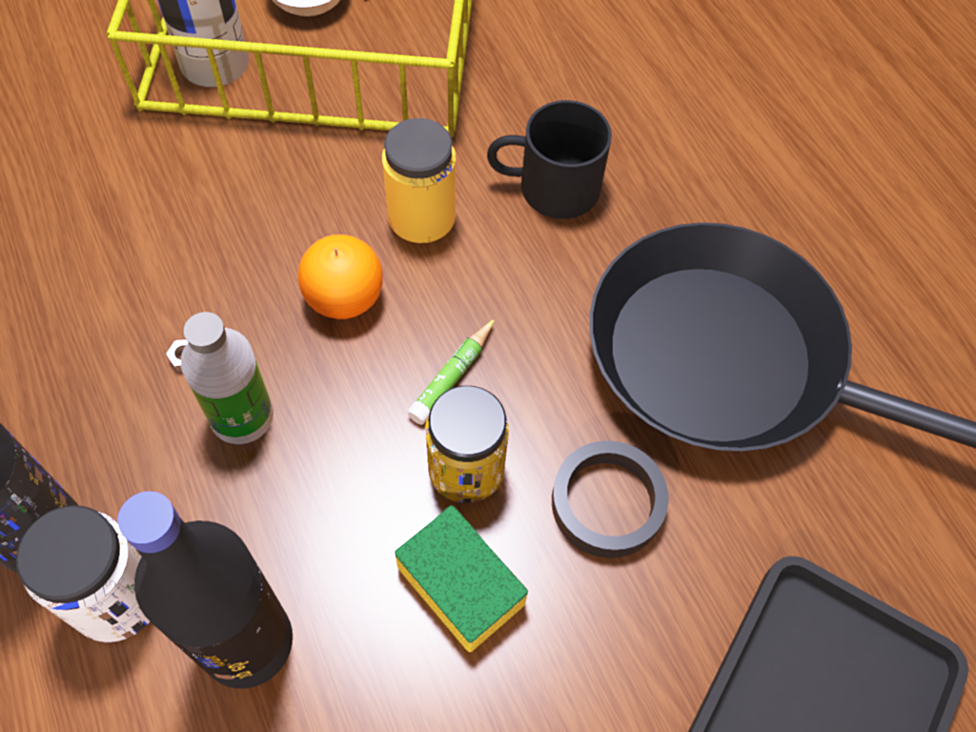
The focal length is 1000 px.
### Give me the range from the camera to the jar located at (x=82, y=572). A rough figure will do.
~28 inches.

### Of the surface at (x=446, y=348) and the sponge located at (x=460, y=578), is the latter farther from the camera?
No.

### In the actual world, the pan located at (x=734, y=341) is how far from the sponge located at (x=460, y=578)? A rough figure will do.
~14 inches.

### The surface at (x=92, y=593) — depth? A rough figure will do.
~28 inches.

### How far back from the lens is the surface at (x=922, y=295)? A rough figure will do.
~39 inches.

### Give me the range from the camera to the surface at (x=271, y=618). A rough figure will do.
~29 inches.

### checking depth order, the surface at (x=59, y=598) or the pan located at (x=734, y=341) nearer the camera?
The surface at (x=59, y=598).

